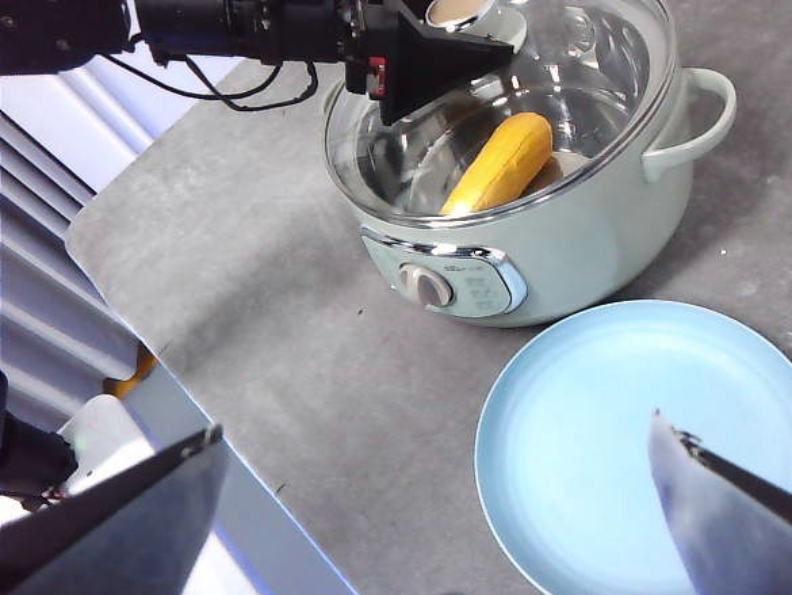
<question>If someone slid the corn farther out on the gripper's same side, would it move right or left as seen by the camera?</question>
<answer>Right</answer>
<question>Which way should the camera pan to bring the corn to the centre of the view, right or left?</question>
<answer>Right</answer>
